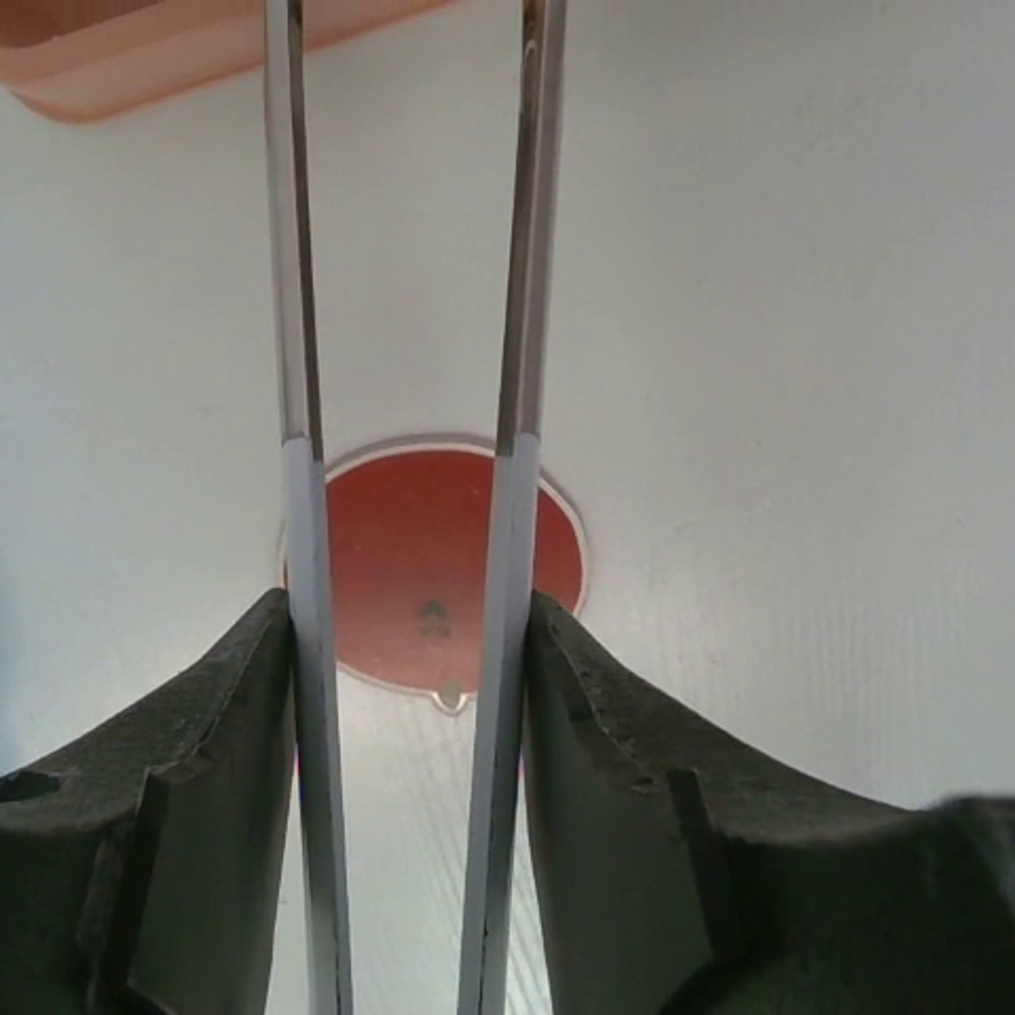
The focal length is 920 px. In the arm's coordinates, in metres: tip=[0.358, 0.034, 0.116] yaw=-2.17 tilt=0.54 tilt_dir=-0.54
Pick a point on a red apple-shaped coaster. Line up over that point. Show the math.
Red apple-shaped coaster: at (404, 495)
Going straight down, the gripper lands at: (428, 433)
Offset right in the picture: about -0.006 m
Offset up in the picture: about -0.018 m
Picture right, in the arm's axes = (cos(yaw), sin(yaw)) = (cos(-2.17), sin(-2.17)) = (-0.564, -0.826)
Picture up, in the arm's axes = (-sin(yaw), cos(yaw)) = (0.826, -0.564)
Move = offset right * picture right + offset up * picture up = -0.006 * (-0.564, -0.826) + (-0.018) * (0.826, -0.564) = (-0.011, 0.015) m
New position = tip + move = (0.358, 0.034) + (-0.011, 0.015) = (0.347, 0.049) m
Length of the move = sqrt((-0.011)^2 + 0.015^2) = 0.019 m
Already lined up (within 0.02 m)? 0.019 < 0.02, so yes
